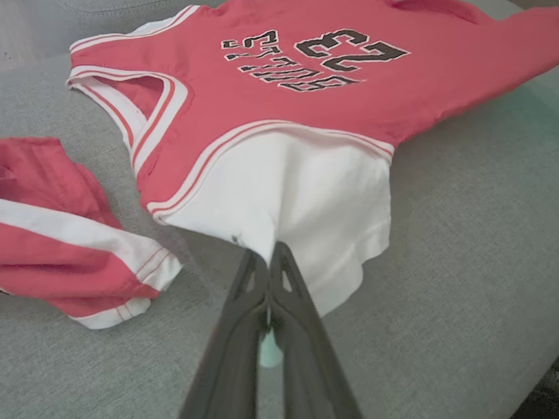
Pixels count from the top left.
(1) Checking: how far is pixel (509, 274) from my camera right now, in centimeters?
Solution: Its depth is about 23.7cm.
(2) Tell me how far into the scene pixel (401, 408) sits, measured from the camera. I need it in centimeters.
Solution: Its depth is about 17.8cm.
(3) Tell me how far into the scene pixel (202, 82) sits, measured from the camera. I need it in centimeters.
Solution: Estimated at 27.6cm.
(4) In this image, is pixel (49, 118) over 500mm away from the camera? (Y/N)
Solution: N
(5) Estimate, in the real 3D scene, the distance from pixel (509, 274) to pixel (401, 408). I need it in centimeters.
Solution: ~13.6cm
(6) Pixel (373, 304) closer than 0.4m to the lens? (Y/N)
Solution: Y
